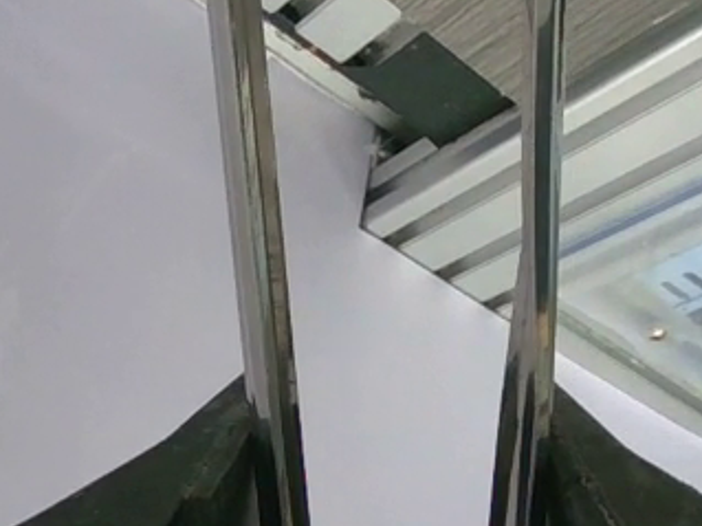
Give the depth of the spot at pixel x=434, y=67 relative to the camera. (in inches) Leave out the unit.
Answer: 12.7
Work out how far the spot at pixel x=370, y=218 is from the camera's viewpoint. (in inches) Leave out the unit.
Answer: 14.8
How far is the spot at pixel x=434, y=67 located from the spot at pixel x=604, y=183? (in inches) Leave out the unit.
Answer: 3.0
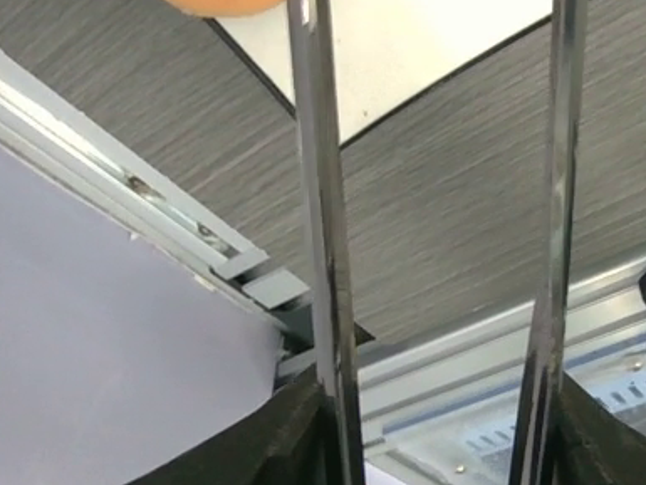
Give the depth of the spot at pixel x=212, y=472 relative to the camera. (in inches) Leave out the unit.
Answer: 3.4
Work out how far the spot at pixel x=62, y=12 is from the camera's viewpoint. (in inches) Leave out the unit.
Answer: 9.7
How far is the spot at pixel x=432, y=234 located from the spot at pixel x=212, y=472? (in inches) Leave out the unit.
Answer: 9.2
